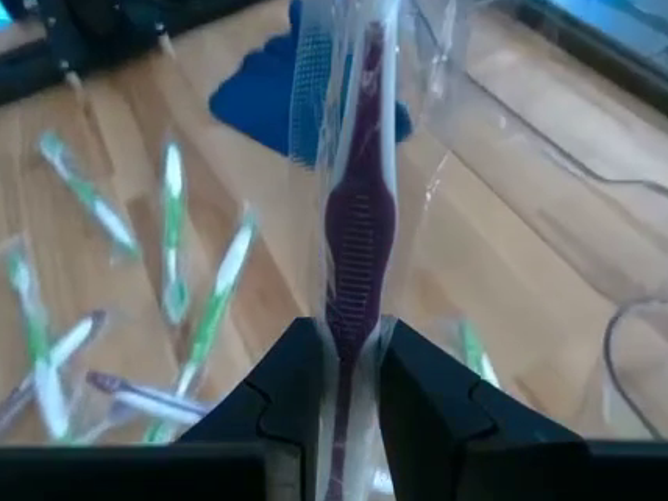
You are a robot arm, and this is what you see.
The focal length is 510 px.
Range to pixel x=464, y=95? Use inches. 17.2 in
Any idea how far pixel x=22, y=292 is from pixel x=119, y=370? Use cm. 11.0 cm
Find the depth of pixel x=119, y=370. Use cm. 31.9 cm
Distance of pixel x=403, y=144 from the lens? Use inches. 15.5 in
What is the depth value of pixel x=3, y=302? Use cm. 36.1 cm
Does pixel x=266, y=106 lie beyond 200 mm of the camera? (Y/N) Y
